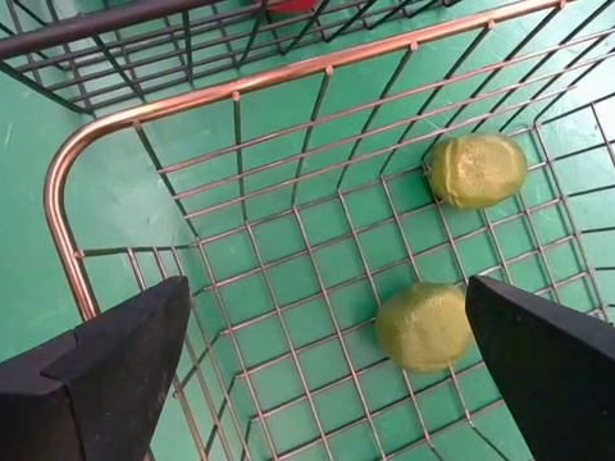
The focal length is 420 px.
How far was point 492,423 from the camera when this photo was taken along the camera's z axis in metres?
0.26

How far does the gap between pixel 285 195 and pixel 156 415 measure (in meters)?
0.17

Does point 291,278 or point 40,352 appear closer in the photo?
point 40,352

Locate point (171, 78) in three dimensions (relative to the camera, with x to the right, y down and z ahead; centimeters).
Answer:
(-7.8, -8.7, 23.7)

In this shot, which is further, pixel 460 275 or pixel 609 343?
pixel 460 275

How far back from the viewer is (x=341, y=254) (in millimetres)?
247

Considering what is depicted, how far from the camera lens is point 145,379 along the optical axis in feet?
0.26

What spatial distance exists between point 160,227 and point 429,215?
159 millimetres

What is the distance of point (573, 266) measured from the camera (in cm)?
27.4

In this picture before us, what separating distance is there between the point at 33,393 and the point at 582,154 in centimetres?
32.7

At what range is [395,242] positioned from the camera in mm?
253

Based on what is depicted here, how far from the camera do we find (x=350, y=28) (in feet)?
0.84

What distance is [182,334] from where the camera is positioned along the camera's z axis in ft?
0.33

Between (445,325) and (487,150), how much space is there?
0.10 meters

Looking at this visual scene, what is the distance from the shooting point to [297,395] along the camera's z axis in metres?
0.24

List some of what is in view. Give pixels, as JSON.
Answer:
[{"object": "copper basket", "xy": [64, 192]}]

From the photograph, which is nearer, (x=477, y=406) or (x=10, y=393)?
(x=10, y=393)

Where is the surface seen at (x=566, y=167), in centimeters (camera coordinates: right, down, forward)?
(17.3, -4.2, 27.9)
